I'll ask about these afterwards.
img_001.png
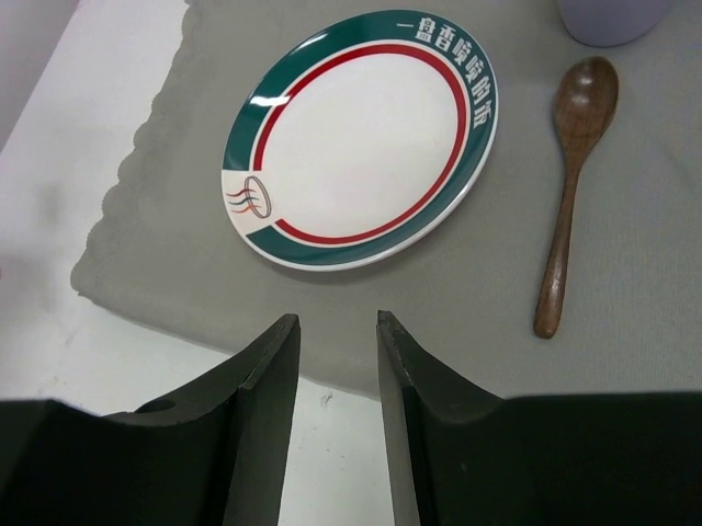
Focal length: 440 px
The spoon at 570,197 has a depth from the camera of 23.2 centimeters.
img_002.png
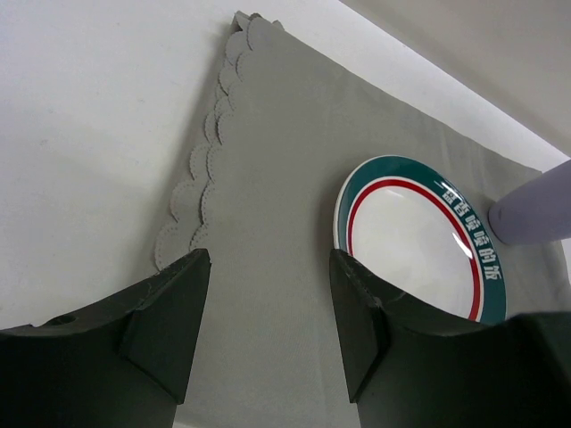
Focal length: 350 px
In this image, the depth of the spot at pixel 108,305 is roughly 8.5 centimeters.
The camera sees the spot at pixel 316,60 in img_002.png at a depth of 36.7 centimeters.
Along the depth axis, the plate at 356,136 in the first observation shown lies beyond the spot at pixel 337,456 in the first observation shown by 6.0 centimeters.
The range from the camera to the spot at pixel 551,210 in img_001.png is 24.3 centimeters.
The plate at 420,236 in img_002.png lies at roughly 33.8 centimeters from the camera.
